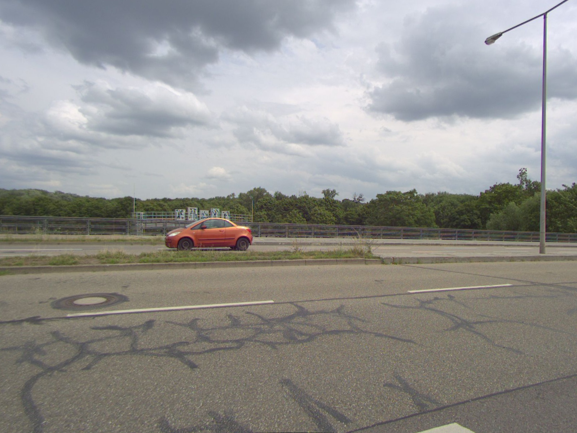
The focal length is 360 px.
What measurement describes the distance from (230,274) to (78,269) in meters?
3.30

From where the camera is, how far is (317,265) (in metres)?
9.58

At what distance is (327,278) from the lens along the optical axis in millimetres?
8082

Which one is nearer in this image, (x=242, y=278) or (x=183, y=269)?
(x=242, y=278)

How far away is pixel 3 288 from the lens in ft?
20.4

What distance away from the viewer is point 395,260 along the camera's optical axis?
440 inches

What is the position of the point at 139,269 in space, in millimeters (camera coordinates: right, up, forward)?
(-3464, -1176, 8332)

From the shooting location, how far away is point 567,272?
33.6ft

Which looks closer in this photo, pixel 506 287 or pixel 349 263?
pixel 506 287

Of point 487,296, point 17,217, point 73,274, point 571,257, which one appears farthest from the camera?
point 17,217

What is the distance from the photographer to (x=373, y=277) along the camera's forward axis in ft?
26.9

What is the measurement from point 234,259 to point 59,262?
153 inches

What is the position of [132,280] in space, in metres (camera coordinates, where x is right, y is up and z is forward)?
(-3.11, -1.23, 7.13)

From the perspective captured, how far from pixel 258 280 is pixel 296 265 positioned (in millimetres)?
2212

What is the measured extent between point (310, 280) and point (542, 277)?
6326 mm

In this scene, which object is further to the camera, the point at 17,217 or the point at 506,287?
the point at 17,217

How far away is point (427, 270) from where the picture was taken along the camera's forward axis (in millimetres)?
9594

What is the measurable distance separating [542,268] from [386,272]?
18.6 feet

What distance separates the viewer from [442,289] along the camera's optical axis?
726cm

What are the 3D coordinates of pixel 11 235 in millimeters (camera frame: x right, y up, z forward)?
(-13706, -919, 17913)

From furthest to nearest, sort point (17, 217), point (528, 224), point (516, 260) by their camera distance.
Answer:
point (528, 224) > point (17, 217) > point (516, 260)

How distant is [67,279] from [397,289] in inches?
256

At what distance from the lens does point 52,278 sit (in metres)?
7.09
